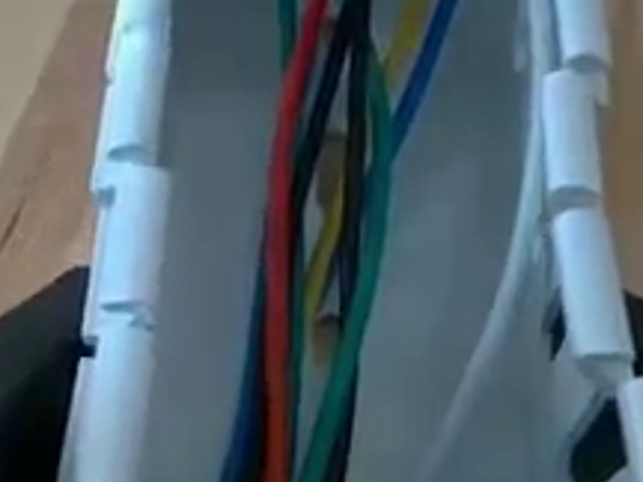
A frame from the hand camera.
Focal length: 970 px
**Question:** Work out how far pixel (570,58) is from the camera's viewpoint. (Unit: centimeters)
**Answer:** Approximately 9.9 cm.

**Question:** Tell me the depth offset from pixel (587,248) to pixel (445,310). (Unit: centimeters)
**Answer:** Approximately 4.8 cm.

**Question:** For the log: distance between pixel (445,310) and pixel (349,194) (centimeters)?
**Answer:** Approximately 2.1 cm.

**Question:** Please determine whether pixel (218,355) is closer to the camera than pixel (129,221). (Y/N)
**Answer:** N.

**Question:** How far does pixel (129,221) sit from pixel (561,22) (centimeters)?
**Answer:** Approximately 5.0 cm.

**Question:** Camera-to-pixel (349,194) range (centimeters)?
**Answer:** Approximately 13.8 cm.

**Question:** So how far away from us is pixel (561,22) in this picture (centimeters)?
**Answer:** Approximately 10.1 cm.

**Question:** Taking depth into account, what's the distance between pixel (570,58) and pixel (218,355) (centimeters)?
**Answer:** Approximately 6.0 cm.

